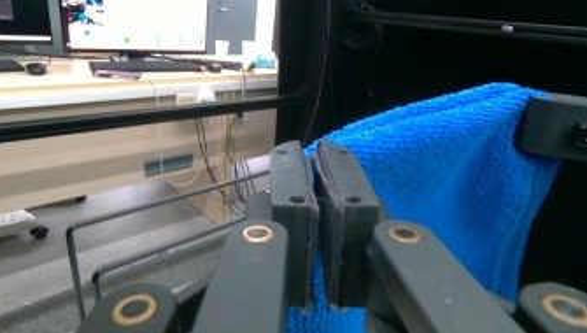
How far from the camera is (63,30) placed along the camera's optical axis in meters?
1.406

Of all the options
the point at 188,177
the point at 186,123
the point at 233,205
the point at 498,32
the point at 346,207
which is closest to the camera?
the point at 346,207

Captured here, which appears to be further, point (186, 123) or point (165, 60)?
point (165, 60)

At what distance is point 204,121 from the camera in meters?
1.575

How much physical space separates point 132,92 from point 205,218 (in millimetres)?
792

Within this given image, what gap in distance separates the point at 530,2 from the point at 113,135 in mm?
1367

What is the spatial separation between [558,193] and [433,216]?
114.7cm

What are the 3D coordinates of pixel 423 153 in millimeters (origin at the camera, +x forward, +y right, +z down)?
(144, 48, -5)

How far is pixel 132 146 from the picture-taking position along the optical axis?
55.37 inches

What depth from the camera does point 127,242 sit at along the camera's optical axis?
1633mm

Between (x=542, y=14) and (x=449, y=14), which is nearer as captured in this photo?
(x=542, y=14)

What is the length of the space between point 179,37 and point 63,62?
50.1cm

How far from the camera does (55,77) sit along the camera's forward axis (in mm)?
1215

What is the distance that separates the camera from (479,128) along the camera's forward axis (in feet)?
0.545

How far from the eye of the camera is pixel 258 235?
0.237 feet

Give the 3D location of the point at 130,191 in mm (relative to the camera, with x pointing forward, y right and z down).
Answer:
(2031, -893, 139)

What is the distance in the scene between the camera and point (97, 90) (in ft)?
3.969

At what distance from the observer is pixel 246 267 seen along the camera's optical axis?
63 millimetres

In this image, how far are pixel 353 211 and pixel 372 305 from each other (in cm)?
1.9

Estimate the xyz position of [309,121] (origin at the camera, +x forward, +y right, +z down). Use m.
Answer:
(1.489, 0.059, -0.175)

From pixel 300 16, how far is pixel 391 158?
4.363 ft

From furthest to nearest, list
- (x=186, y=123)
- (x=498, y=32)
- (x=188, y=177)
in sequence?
(x=188, y=177)
(x=186, y=123)
(x=498, y=32)

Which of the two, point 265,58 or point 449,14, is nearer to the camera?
point 449,14
